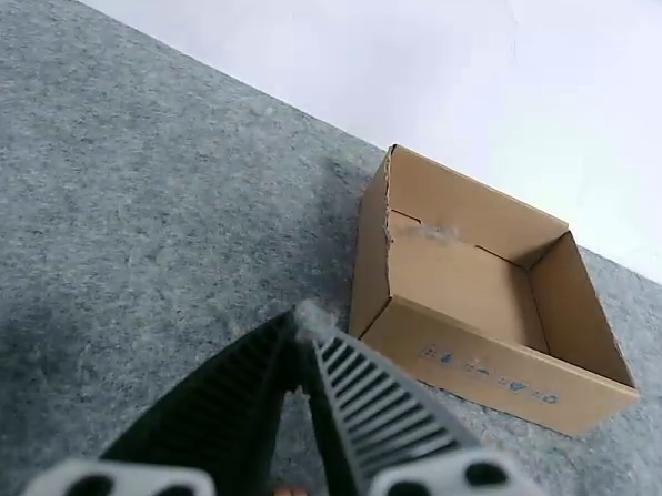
**Question:** Taking point <370, 485> as the reference, how far behind it is point <273, 267> in depth?
**Answer:** Point <273, 267> is 0.217 metres farther back.

**Question:** Along the viewing direction, how far away is the box at pixel <408, 257>?
**Answer:** The depth is 0.350 metres.

**Question:** As seen in the photo, which lies farther from the camera: point <655, 392> or point <163, 172>?
**Answer:** Point <655, 392> is the more distant one.

**Question:** i need the depth for point <149, 203>
**Answer:** I'd estimate 0.287 metres.

**Question:** how far is the box at pixel <408, 257> from point <370, 485> in real life
**Answer:** That's roughly 0.280 metres.

**Question:** How far from the camera would you say point <385, 343> is?
**Answer:** Somewhere near 0.258 metres.

**Question:** For this image, determine the depth of point <575, 438>.
**Answer:** 0.295 metres.

